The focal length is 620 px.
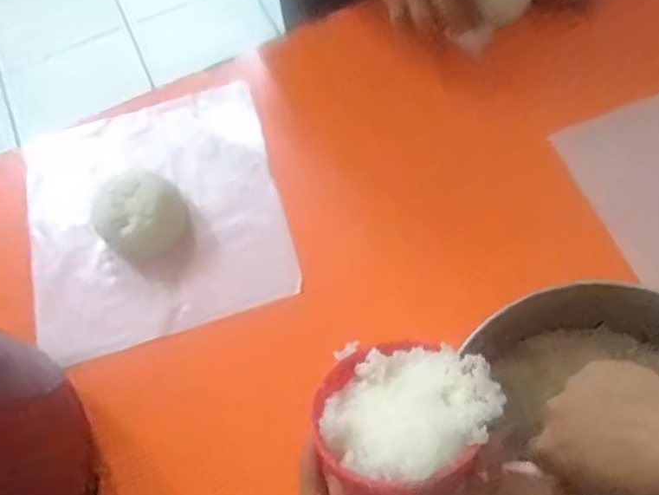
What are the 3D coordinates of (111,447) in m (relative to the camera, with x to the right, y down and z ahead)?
(-0.178, 0.166, 0.544)

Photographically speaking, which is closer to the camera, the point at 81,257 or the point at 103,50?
the point at 81,257

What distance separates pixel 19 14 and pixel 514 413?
211.2cm

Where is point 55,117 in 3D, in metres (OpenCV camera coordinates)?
(-0.740, -0.355, 1.839)

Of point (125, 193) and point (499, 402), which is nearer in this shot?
point (499, 402)

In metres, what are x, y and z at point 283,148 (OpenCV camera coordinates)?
(-0.046, -0.105, 0.679)

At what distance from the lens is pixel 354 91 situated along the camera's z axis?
2.255 ft

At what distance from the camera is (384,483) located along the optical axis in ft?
0.94

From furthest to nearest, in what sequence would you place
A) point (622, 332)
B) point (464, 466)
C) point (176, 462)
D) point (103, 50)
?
point (103, 50), point (176, 462), point (622, 332), point (464, 466)

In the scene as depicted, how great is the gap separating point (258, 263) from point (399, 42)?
0.931ft

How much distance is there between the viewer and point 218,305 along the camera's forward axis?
602 mm

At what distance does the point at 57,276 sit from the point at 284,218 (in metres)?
0.22

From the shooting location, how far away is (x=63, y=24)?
2.04 meters

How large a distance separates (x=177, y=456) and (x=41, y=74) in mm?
1606

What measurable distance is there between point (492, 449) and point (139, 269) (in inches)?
14.37

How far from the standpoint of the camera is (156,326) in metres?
0.60

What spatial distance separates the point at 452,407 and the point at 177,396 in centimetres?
32.6

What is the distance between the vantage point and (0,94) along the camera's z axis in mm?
1921

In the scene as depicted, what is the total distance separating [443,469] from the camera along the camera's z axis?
0.944 feet

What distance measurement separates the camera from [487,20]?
0.67 metres

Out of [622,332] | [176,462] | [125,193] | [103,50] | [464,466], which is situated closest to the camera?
[464,466]

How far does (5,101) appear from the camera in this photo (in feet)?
6.23

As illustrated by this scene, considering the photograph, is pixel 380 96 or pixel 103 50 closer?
pixel 380 96
